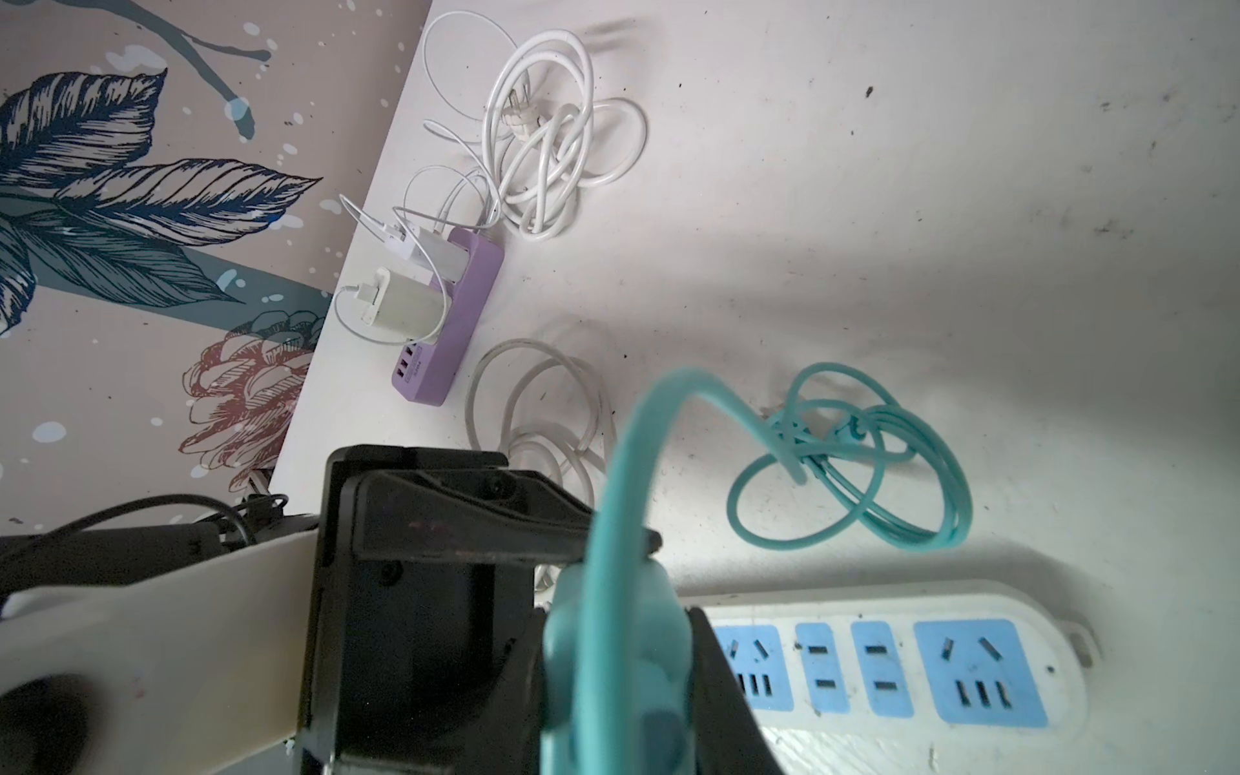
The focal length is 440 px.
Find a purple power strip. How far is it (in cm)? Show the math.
Position in the image: (428, 364)
Edges: (412, 400), (481, 237)
Span in the image = √((481 - 412)² + (400 - 237)²) = 177 px
True span ≈ 15.5 cm
Depth = focal length × true span / span in the image = 440 × 15.5 / 177 = 38.5 cm
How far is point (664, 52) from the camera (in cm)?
34.9
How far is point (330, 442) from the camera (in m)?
0.533
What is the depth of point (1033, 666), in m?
0.162
